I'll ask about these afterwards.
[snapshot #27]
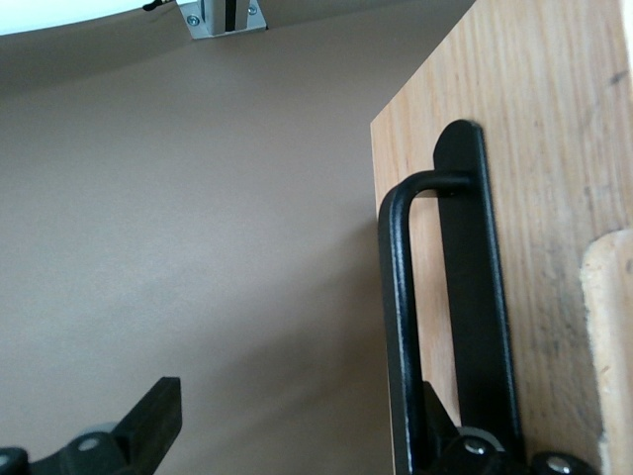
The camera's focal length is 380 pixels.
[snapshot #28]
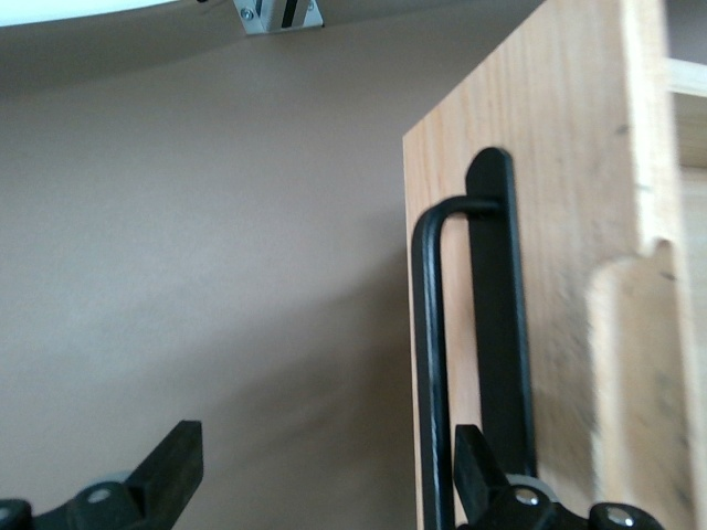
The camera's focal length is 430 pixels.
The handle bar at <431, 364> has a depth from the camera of 140 mm.
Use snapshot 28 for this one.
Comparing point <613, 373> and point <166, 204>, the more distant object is point <166, 204>.
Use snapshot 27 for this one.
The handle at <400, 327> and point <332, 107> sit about 337 mm from each other.
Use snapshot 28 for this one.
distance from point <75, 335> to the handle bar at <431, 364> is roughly 316 mm
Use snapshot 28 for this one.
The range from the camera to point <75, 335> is 336 mm.
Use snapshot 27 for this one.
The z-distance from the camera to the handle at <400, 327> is 119 mm.
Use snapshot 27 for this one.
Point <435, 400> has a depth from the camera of 125 mm.
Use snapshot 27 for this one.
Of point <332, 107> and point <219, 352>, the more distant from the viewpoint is point <332, 107>.
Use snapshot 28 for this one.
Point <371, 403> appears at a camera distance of 403 mm.
